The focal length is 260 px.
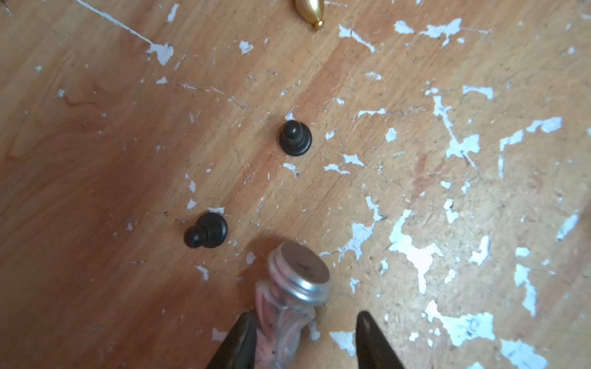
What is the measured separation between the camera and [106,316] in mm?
130

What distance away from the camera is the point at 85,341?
0.426ft

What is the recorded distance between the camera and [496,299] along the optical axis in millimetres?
114

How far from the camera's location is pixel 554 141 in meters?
0.116

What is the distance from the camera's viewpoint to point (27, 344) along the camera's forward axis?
0.434 ft

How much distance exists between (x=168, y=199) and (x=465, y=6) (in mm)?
173

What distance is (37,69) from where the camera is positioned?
139 millimetres

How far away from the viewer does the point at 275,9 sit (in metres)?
0.130

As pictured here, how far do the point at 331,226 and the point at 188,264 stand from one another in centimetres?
7.2

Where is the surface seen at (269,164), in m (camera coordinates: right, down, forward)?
(-0.013, -0.009, 0.127)

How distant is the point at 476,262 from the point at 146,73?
0.604ft

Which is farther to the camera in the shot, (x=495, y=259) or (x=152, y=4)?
(x=152, y=4)

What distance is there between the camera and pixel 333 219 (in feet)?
0.402

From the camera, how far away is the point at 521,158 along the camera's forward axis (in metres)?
0.117

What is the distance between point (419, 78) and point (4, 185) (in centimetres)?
21.7

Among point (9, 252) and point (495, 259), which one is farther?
point (9, 252)

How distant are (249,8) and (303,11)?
0.098 ft

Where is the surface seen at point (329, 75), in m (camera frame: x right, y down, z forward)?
(0.017, -0.051, 0.126)

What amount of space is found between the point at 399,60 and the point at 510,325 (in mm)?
127

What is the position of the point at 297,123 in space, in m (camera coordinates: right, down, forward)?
(0.001, -0.027, 0.118)
